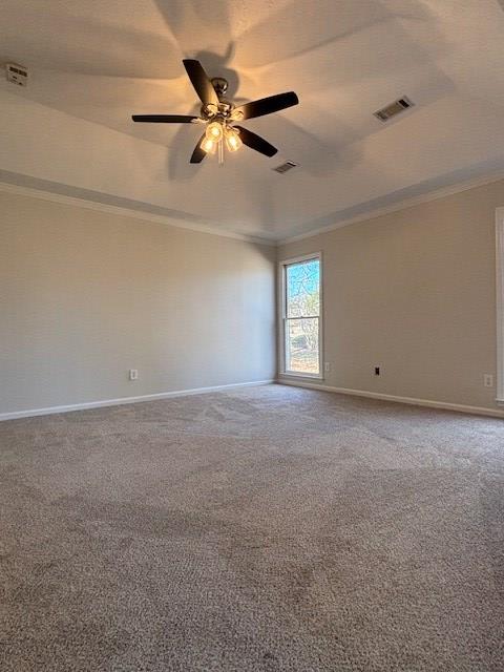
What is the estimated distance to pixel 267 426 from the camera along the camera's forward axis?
3334mm

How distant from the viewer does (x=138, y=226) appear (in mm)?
4684

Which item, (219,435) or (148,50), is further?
(219,435)

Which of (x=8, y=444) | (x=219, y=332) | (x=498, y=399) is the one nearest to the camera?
(x=8, y=444)

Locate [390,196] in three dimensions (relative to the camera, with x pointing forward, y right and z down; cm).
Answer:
(428, 174, -175)

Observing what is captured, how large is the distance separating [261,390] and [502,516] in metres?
3.90

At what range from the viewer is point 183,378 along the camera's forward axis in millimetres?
5070

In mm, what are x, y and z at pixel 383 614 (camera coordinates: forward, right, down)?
(1097, 425, 898)

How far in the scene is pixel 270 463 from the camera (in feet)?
7.84

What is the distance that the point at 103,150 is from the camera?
3.39m

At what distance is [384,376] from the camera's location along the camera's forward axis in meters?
4.62

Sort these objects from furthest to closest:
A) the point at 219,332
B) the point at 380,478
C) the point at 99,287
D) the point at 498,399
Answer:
the point at 219,332 > the point at 99,287 > the point at 498,399 > the point at 380,478

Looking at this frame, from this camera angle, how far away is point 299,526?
1604mm

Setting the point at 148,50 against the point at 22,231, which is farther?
the point at 22,231

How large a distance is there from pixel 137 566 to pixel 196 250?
14.8ft

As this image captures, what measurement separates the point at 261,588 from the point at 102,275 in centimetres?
409

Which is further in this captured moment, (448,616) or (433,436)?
(433,436)

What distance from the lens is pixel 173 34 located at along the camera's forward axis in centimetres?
207

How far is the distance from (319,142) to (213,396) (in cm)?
342

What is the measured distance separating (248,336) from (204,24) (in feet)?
14.0

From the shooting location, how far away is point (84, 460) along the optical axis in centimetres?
248

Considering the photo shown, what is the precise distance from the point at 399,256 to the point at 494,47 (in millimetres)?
2496

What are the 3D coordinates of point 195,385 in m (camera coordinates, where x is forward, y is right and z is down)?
(5.20, -0.86, 0.76)
